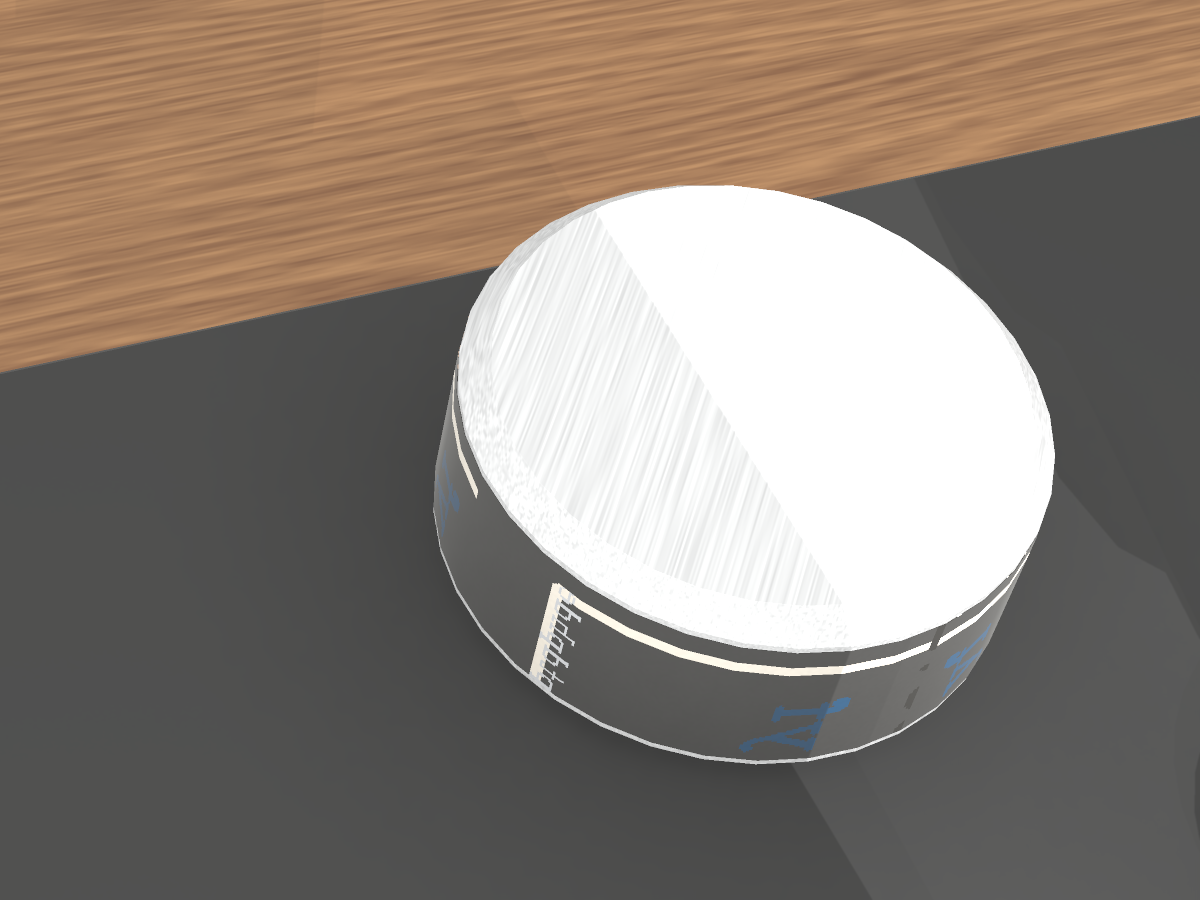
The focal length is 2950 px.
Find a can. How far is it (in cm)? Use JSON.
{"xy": [738, 472], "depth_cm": 39.8}
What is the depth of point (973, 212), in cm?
49.1
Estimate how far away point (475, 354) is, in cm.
40.6
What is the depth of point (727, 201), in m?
0.431
